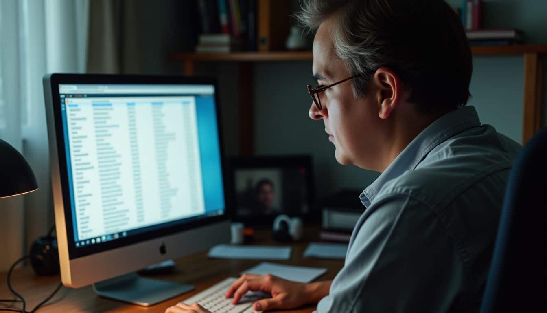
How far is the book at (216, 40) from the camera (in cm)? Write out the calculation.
Edges: (197, 39), (239, 39)
Real size ≈ 15.3 cm
Apparent size = 239 - 197 = 42 px
Focal length ≈ 560 px
Depth = focal length · real size / apparent size = 560 · 15.3 / 42 = 204.0 cm
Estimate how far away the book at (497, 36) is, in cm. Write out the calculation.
Edges: (466, 35), (523, 35)
Real size ≈ 17.2 cm
Apparent size = 523 - 466 = 57 px
Depth = focal length · real size / apparent size = 560 · 17.2 / 57 = 169.0 cm
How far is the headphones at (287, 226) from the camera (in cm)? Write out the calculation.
Edges: (272, 228), (302, 228)
Real size ≈ 9.9 cm
Apparent size = 302 - 272 = 30 px
Depth = focal length · real size / apparent size = 560 · 9.9 / 30 = 184.8 cm
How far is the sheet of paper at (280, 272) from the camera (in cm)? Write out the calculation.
Edges: (250, 268), (320, 276)
Real size ≈ 19.0 cm
Apparent size = √((320 - 250)² + (276 - 268)²) = 70 px
Depth = focal length · real size / apparent size = 560 · 19.0 / 70 = 152.0 cm
